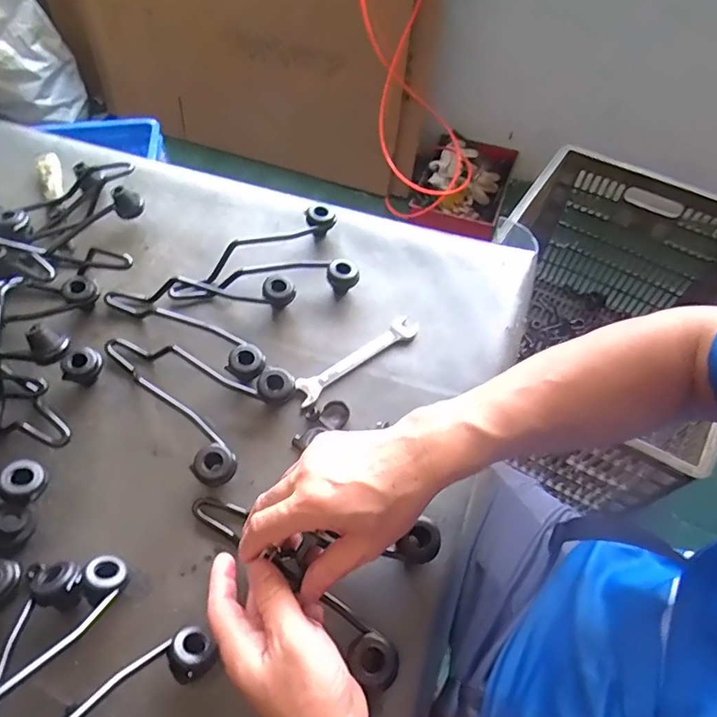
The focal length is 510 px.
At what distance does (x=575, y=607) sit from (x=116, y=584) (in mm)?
363

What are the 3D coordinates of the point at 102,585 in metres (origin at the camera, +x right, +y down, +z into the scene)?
(-0.187, 0.166, 0.370)

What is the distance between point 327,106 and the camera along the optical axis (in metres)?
1.623

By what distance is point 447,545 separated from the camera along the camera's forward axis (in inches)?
16.20

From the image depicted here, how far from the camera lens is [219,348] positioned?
51.2 centimetres

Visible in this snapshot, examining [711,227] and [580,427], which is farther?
[711,227]

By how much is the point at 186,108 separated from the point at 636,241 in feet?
5.234

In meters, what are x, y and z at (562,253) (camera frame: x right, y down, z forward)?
(0.577, -0.296, 1.436)

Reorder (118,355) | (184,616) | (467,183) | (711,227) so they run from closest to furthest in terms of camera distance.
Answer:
1. (184,616)
2. (118,355)
3. (711,227)
4. (467,183)

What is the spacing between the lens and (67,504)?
439mm

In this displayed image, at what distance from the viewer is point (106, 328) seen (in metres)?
0.525

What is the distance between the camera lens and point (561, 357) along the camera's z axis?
14.28 inches

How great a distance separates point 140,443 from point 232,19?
1.628 m

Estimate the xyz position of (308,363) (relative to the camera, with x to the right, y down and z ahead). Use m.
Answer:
(-0.049, 0.005, 0.499)

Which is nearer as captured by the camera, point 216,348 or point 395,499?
point 395,499

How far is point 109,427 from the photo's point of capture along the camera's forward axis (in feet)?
1.552

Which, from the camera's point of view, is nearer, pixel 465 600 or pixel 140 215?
pixel 465 600

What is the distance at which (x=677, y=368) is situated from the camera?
1.078 ft

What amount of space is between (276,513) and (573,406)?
0.688ft

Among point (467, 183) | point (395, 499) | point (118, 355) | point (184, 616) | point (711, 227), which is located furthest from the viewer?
point (467, 183)

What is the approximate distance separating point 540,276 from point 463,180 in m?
0.394

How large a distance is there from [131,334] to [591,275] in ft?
4.284

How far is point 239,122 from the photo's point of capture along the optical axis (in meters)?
1.852
